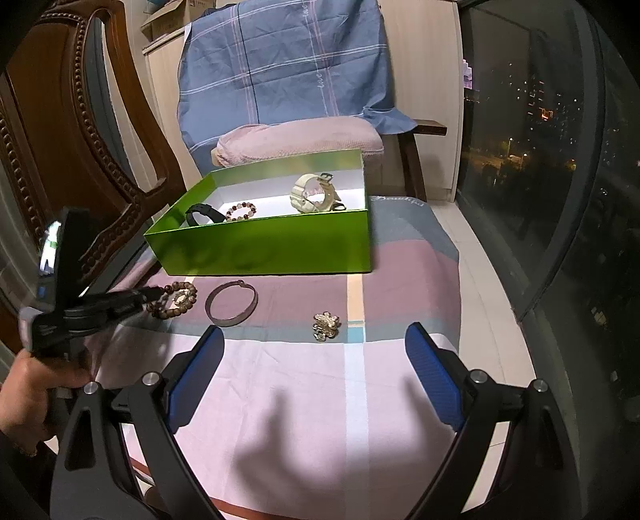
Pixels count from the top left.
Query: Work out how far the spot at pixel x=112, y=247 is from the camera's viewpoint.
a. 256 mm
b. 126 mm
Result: a.
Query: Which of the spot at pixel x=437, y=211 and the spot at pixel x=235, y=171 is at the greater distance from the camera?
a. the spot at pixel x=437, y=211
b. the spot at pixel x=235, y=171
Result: a.
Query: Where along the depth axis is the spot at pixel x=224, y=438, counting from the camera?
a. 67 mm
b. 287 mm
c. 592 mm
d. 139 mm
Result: d.
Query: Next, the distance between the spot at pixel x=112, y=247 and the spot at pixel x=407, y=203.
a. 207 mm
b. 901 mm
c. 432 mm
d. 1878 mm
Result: c.
